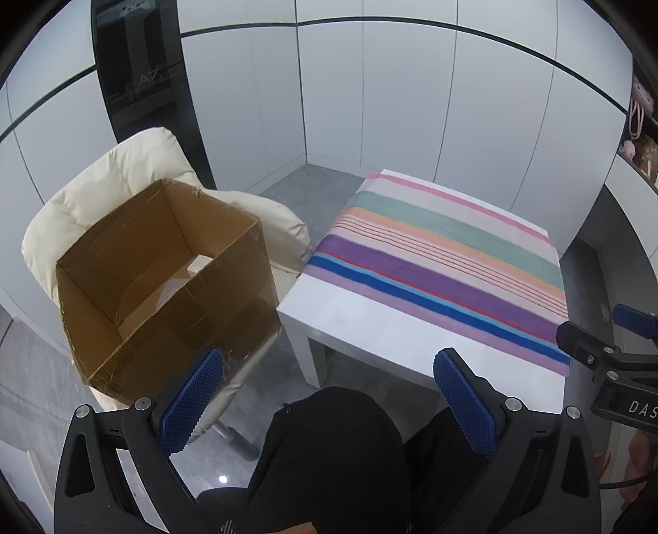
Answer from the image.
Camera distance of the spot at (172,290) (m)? Roughly 0.441 meters.
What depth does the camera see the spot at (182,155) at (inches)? Approximately 20.7 inches.
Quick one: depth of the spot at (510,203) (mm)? Looks like 1047 millimeters.
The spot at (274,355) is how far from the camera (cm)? The depth is 83.1 centimeters.
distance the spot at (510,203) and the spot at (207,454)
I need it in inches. Roughly 68.1 inches.
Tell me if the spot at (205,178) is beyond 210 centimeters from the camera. nope
